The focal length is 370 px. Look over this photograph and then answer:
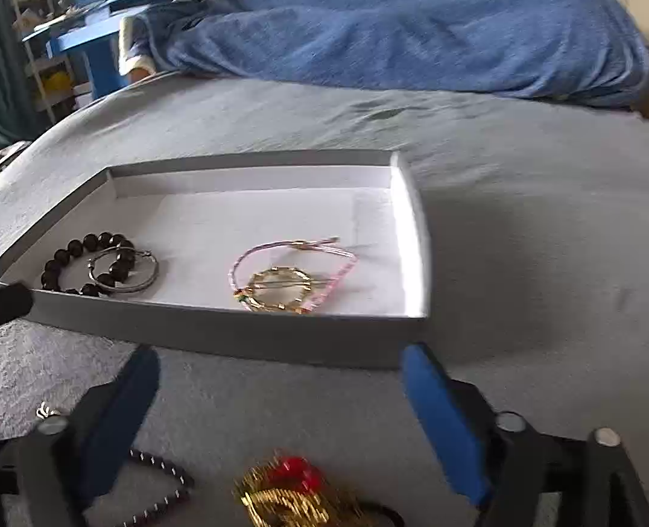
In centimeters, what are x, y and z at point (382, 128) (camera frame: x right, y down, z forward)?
(7.8, -17.4, 45.6)

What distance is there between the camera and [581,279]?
0.712 feet

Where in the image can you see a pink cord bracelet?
(301, 248)

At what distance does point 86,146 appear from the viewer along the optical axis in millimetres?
496

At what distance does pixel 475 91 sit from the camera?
694 mm

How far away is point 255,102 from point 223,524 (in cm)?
64.5

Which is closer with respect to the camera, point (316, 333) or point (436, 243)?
point (316, 333)

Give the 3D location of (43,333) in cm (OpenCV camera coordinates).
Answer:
(-18.7, 5.0, 19.4)

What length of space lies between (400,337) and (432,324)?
4.9 centimetres

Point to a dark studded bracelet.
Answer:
(150, 498)

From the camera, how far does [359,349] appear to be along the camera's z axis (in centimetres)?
16.6

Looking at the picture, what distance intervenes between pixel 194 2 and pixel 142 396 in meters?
1.309

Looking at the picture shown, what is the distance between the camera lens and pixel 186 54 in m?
0.804

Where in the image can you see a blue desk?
(102,40)

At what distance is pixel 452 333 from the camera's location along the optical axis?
192 mm

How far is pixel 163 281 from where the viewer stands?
234 millimetres

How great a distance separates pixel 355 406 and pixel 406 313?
0.204ft

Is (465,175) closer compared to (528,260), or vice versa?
(528,260)

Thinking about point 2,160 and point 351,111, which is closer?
point 351,111

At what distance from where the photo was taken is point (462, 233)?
268 millimetres

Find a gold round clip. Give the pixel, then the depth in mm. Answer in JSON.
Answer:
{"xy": [277, 290], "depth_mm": 220}
